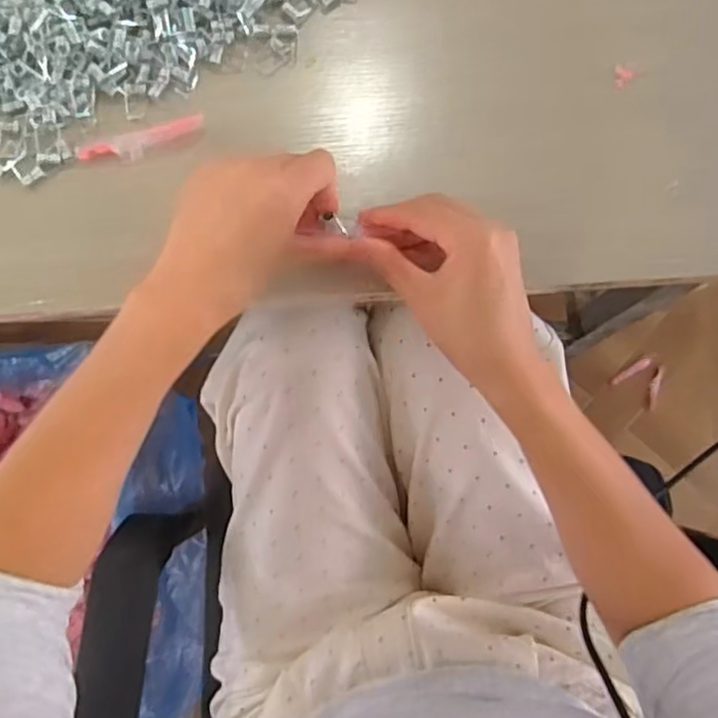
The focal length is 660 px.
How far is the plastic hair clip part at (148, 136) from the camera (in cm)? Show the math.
Endpoints: (79, 160), (204, 124)
Real size ≈ 8.1 cm
Size in the image = √((204 - 79)² + (160 - 124)²) = 130 px
Distance from the camera = focal length · real size / size in the image = 660 · 8.1 / 130 = 41.1 cm
